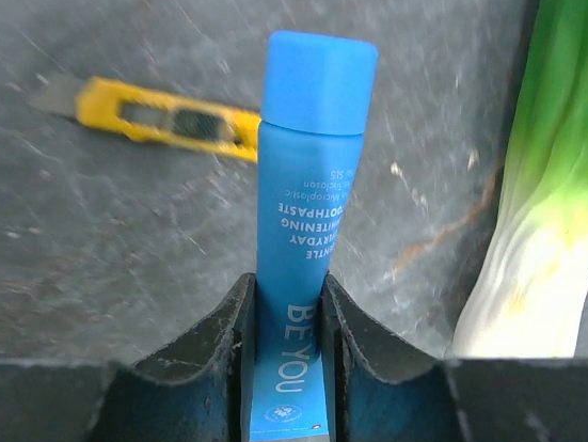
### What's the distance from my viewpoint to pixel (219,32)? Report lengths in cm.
21.1

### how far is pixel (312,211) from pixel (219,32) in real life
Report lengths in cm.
14.2

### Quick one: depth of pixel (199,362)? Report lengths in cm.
7.6

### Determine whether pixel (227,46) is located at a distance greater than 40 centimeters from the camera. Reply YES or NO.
NO

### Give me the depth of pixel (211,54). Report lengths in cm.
21.2

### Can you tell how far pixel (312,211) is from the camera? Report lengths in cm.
11.2

